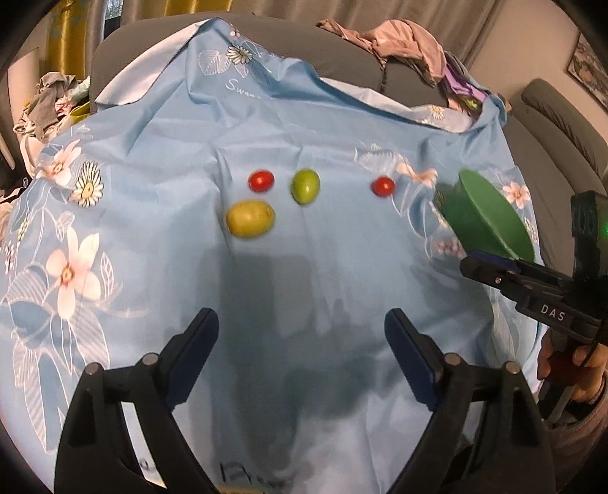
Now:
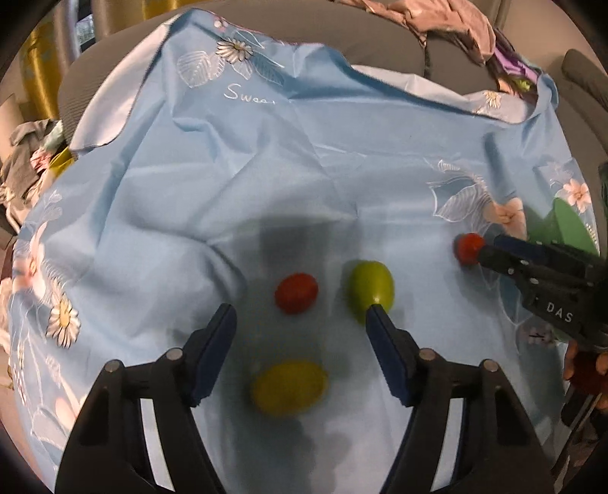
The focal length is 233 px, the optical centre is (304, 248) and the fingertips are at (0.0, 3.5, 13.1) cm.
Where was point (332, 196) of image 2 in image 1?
[289, 140]
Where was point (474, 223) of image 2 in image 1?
[389, 172]
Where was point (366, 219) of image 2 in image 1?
[307, 152]
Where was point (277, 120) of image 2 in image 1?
[261, 104]
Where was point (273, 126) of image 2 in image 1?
[258, 107]
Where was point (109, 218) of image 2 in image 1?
[139, 140]
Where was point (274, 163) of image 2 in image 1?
[256, 123]
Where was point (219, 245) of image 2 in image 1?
[216, 159]
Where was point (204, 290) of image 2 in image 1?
[203, 181]
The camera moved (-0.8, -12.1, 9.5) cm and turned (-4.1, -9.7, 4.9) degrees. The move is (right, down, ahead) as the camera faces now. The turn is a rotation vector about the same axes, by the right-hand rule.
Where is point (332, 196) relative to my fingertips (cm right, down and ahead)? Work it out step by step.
Match in image 1: (289, 140)
Lens distortion: too large to triangulate
Estimated depth ≈ 17.6 cm
Right of the camera = (x − centre x) × depth / focal length = (332 − 304) × 17.6 / 233 = 2.1 cm
Down from the camera = (y − centre y) × depth / focal length = (196 − 248) × 17.6 / 233 = -3.9 cm
Offset = (right, down, depth) − fingertips = (2.1, -3.9, 17.6) − (0.0, 3.5, 13.1) = (2.1, -7.4, 4.5) cm
Would the fingertips close on that exact spot? no
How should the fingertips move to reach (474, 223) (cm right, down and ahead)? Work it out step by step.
Match in image 1: (389, 172)
Lens distortion: large, but it mostly cancels out here
Without the rotation = (389, 172) rotated by (4.1, 9.7, -4.9) degrees = (432, 136)
Disparity in y = 136 − 223 = -87 px
Pixels from centre = 136 − 248 = -112 px
Depth = (focal length × move down − pixels from centre × move ahead) / disparity = (233 × (-12.1) − (-112) × 9.5) / (-87) = (-2819.3 − (-1064)) / (-87) = -1755.3 / (-87) = 20.2 cm
Right of the camera ≈ 18.3 cm
Down from the camera ≈ -2.7 cm
Offset = (right, down, depth) − fingertips = (18.3, -2.7, 20.2) − (0.0, 3.5, 13.1) = (18.3, -6.2, 7.1) cm
Would the fingertips close on that exact spot? no
